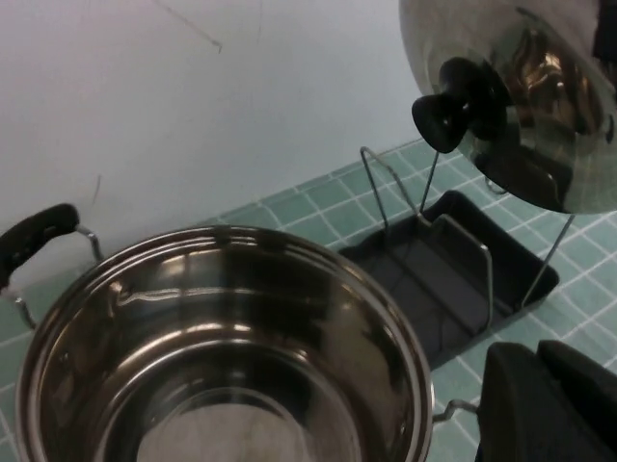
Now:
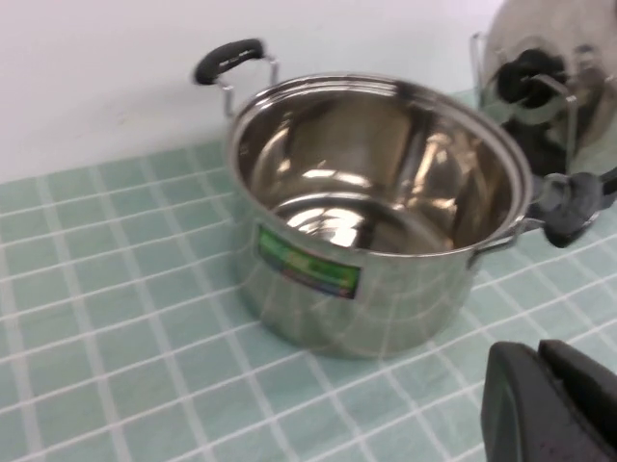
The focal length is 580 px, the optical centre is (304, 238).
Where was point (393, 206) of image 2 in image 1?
[291, 358]
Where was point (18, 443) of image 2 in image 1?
out of view
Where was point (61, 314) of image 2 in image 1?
out of view
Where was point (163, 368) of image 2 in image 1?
out of view
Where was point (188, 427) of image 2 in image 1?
out of view
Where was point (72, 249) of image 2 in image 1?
out of view
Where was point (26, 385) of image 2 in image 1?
out of view
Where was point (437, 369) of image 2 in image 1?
out of view
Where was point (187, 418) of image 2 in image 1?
out of view
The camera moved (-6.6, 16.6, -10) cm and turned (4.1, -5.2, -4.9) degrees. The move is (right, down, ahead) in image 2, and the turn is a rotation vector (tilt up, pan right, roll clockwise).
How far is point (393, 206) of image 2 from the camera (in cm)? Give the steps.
Match in image 1: (291, 358)
Lens distortion: small
Without the rotation = (291, 358) rotated by (-4.1, 5.2, 4.9) degrees = (332, 403)
Disparity in y = 403 - 206 = 197 px
Pixels from centre = 403 - 238 = 165 px
Depth = (focal length * move down - pixels from centre * move ahead) / disparity = (580 * 16.6 - 165 * (-10)) / 197 = (9628 - (-1650)) / 197 = 11278 / 197 = 57.2 cm
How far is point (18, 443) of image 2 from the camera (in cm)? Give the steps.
Match in image 1: out of view, so can't triangulate
Estimated depth ~ 39.2 cm
